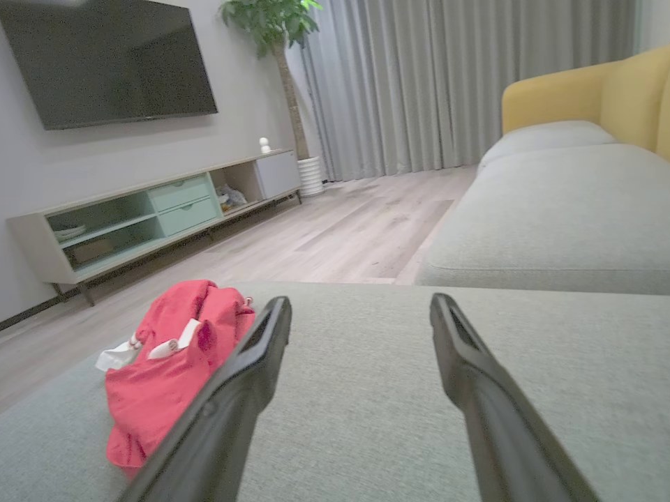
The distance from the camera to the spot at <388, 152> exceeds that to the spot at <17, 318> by 2.02 metres.
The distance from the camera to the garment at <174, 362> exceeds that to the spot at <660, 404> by 0.13 metres.
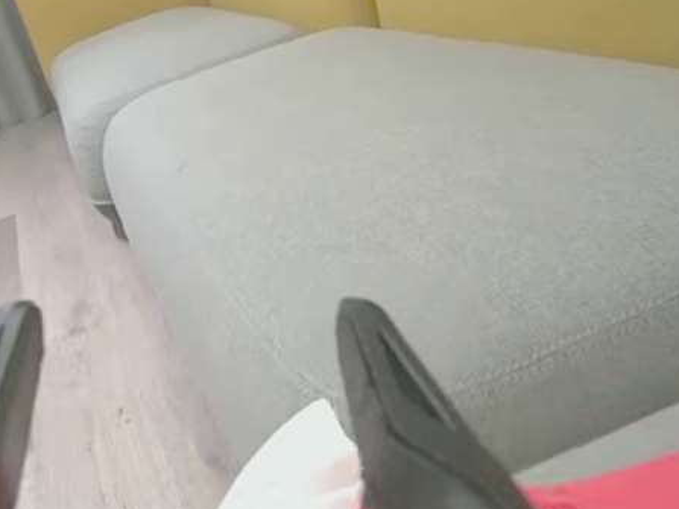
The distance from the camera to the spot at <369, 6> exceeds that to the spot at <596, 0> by 0.56 metres.
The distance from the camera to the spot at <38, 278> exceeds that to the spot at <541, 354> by 1.10 metres.
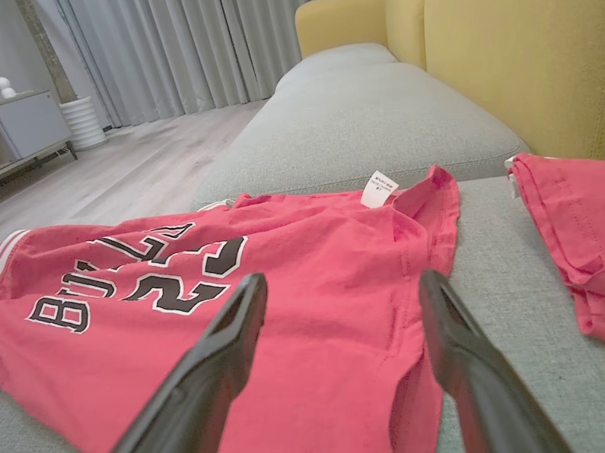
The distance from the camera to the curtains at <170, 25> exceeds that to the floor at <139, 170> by 1.22 metres.
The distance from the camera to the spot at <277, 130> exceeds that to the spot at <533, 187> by 0.54 metres.
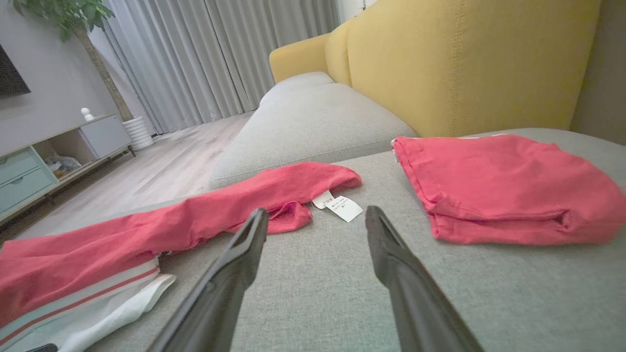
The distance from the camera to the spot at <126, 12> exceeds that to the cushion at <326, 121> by 2.19 metres.
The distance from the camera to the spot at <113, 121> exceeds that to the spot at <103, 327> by 2.24 metres.
